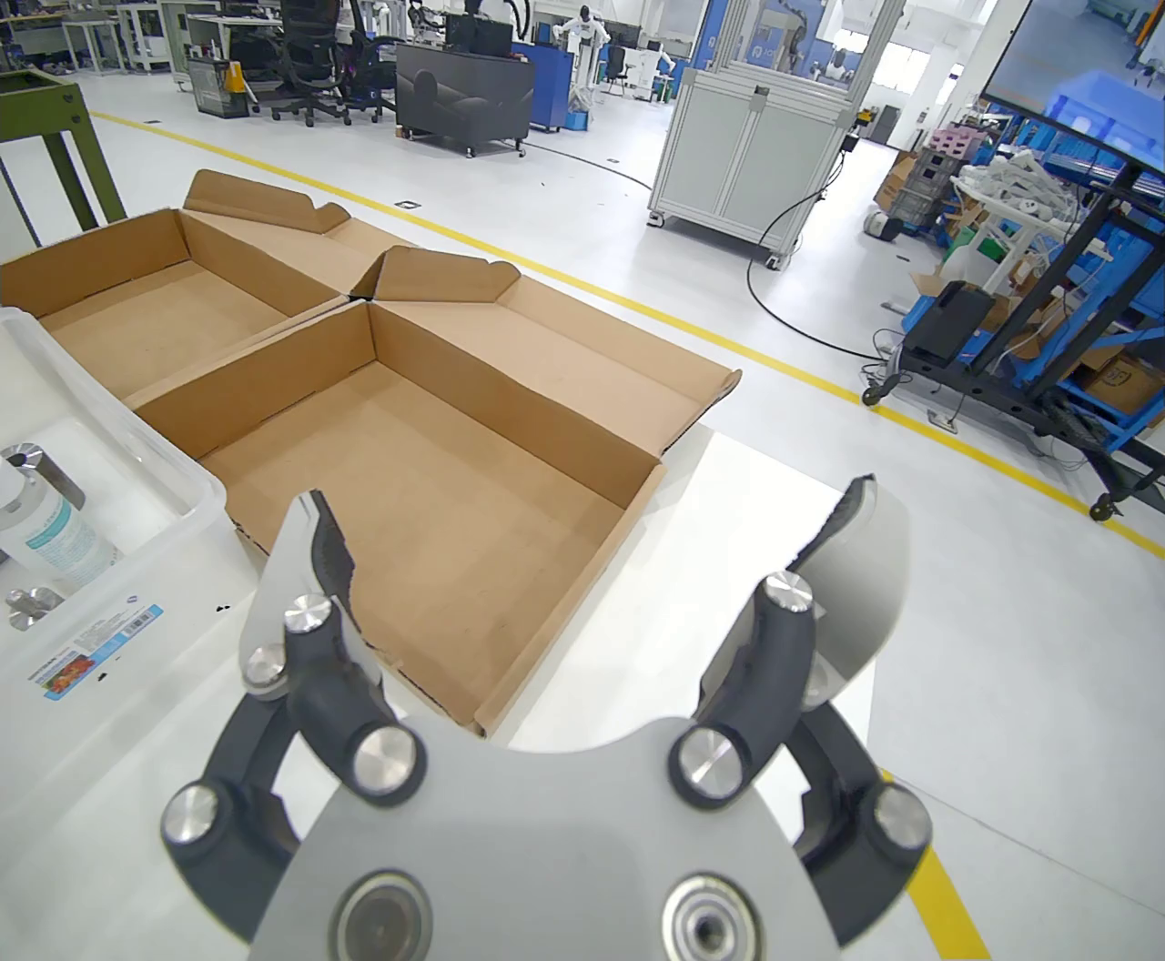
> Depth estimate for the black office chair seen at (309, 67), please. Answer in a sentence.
From the lens, the black office chair seen at (309, 67) is about 3.173 metres away.
